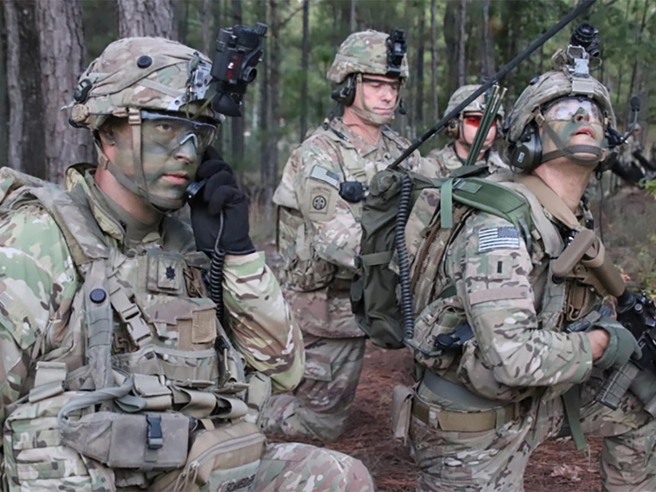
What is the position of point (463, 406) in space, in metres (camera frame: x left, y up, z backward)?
(-0.65, -0.77, -3.75)

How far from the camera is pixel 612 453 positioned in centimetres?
423

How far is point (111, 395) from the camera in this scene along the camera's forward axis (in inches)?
99.4

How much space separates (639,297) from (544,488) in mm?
1427

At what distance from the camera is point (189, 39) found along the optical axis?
21657 mm

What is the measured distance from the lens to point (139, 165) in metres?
2.85

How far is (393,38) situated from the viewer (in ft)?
18.9

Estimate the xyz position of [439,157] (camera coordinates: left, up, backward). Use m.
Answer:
(-1.11, 0.88, -7.72)

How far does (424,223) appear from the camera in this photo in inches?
154

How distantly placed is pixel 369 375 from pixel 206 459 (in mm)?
4815

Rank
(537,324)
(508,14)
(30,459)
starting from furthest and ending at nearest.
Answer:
(508,14) > (537,324) > (30,459)

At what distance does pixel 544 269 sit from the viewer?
12.0ft

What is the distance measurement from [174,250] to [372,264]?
134cm

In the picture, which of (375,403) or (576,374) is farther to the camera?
(375,403)

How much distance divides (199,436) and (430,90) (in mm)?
15928

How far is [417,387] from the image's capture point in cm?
403

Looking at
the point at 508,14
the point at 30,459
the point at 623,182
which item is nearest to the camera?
the point at 30,459

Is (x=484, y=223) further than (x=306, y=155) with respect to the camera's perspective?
No

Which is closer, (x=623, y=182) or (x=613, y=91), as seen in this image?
(x=623, y=182)

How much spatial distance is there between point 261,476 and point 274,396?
3.14 metres

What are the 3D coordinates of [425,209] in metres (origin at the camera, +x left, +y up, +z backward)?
(-0.49, 0.18, -3.91)

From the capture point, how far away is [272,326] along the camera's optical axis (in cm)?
305

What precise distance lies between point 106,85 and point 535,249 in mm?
2030
